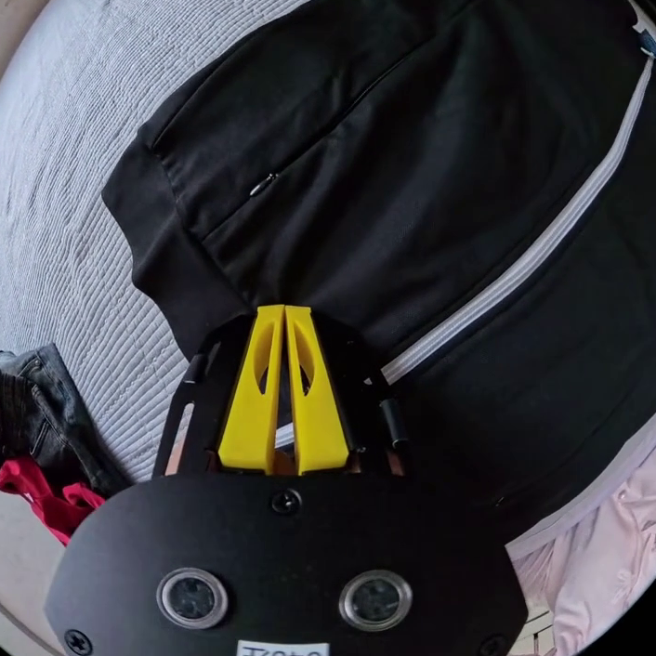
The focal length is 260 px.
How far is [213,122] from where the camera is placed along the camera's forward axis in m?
0.137

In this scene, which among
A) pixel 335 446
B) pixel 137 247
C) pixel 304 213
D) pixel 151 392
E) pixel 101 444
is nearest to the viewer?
pixel 335 446

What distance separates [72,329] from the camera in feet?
0.776

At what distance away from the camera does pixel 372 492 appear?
0.054 meters

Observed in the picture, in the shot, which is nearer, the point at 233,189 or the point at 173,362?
the point at 233,189

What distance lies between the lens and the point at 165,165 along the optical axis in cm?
15.4

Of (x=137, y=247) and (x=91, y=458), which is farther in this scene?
(x=91, y=458)

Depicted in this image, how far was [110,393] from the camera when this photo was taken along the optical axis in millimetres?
244

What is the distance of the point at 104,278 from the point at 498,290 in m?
0.341

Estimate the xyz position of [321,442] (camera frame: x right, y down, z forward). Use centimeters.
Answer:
(-0.1, 3.2, 7.1)

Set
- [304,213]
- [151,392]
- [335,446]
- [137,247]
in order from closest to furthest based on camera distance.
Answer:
1. [335,446]
2. [304,213]
3. [137,247]
4. [151,392]

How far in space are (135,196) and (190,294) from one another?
0.350ft

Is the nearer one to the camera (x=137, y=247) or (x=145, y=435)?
(x=137, y=247)

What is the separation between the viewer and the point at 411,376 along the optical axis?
15.9 cm

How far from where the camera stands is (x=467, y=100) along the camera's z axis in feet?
0.354

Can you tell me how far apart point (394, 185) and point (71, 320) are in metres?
0.392

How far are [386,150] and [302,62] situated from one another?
89 millimetres

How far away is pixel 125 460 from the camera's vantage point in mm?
274

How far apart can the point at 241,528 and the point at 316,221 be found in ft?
0.477

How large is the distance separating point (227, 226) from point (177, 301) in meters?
0.076

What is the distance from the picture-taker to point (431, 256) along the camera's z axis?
0.139 metres

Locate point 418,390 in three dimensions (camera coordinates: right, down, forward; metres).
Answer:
(0.058, 0.040, 0.161)

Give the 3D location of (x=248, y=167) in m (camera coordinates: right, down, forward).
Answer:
(-0.049, -0.102, 0.142)
